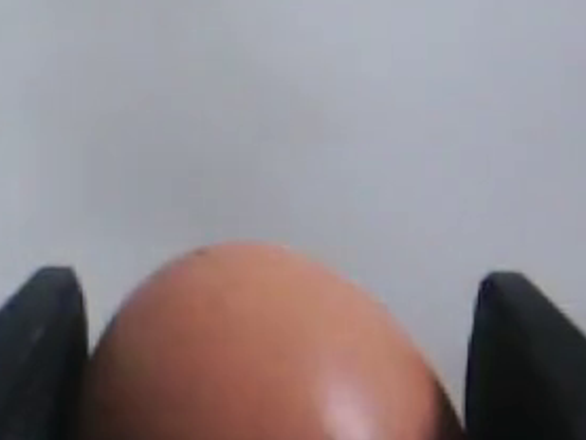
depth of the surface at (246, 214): 0.529 meters
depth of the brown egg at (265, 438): 0.104 meters
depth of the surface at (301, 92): 0.494 meters
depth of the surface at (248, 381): 0.106 meters
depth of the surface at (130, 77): 0.501 meters
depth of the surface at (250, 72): 0.492 meters
